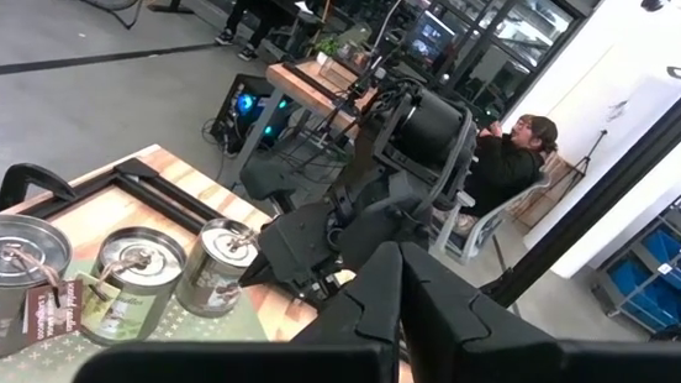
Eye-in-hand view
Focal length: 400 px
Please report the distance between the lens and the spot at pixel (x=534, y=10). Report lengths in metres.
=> 3.96
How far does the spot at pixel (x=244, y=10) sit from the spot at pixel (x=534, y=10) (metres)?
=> 3.10
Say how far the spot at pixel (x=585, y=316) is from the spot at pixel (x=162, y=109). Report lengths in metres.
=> 4.15
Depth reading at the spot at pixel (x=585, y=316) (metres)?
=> 3.71
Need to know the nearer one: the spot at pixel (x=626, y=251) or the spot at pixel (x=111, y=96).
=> spot at pixel (x=111, y=96)
